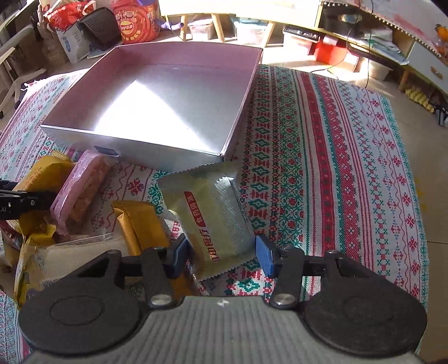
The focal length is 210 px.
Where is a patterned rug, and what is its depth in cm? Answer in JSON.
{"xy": [325, 176], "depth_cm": 19.5}
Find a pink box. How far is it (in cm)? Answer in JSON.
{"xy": [165, 106], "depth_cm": 24.3}
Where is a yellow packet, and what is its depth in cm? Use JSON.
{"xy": [203, 195], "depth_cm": 13.0}
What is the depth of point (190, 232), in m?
0.126
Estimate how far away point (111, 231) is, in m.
0.172
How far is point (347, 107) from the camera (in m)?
0.247
